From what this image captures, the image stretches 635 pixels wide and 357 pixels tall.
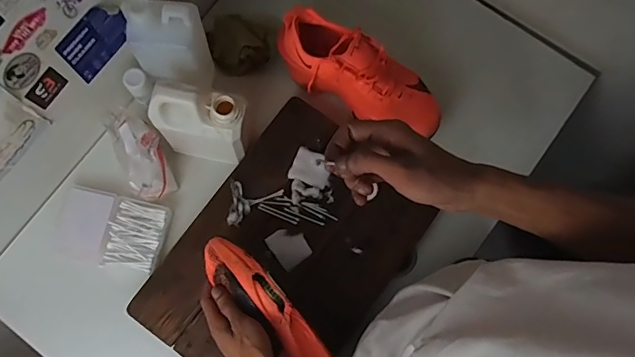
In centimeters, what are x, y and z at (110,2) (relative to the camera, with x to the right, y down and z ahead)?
(-26.4, -22.1, 57.2)

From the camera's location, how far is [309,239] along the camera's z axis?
26.66 inches

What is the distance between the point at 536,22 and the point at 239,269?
0.647 metres

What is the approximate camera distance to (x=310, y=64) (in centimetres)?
69.7

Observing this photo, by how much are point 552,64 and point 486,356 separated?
670 millimetres

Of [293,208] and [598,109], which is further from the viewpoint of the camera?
[598,109]

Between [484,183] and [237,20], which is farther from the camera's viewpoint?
[237,20]

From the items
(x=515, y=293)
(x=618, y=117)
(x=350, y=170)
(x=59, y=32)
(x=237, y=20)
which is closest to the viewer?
(x=515, y=293)

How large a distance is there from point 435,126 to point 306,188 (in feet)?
0.728

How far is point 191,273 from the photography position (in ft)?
2.195

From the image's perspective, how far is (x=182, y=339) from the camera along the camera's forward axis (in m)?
0.636

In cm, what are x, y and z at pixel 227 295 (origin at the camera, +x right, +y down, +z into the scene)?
(-11.6, 14.8, 56.4)

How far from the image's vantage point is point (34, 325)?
0.659 metres

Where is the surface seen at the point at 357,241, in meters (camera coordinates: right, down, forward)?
(0.055, 0.094, 0.680)

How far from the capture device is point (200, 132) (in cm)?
62.1

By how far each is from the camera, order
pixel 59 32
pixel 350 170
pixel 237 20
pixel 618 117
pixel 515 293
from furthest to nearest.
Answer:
pixel 618 117 → pixel 237 20 → pixel 59 32 → pixel 350 170 → pixel 515 293

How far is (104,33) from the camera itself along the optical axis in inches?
23.33

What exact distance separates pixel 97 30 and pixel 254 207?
0.318 m

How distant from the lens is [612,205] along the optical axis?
406mm

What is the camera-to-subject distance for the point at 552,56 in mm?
840

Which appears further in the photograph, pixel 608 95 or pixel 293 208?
pixel 608 95

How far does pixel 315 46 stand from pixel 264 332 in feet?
1.466

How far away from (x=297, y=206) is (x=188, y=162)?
0.195m
